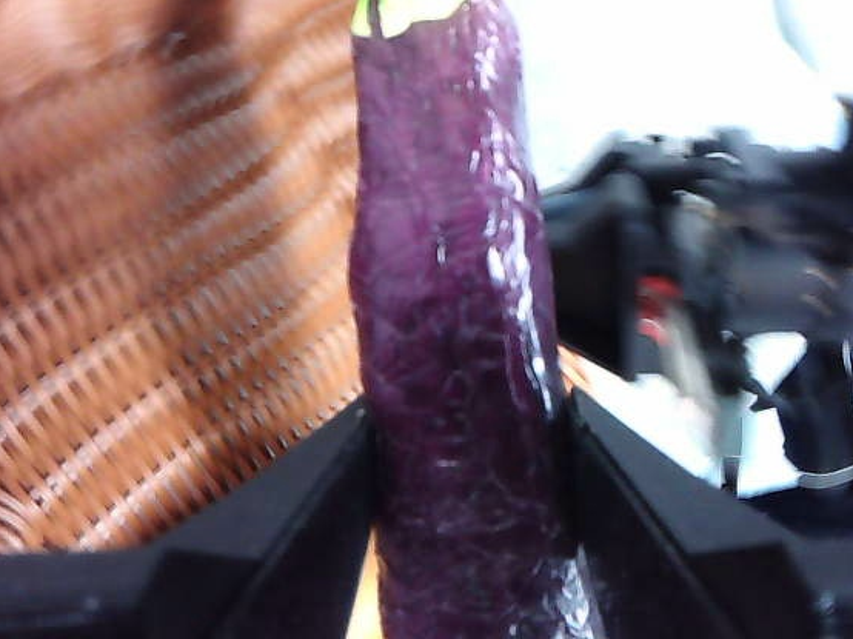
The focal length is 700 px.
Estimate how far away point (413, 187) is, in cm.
11.0
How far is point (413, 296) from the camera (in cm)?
10.8
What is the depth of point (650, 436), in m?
0.331
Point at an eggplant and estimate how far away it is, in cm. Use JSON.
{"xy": [454, 347], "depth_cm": 10.6}
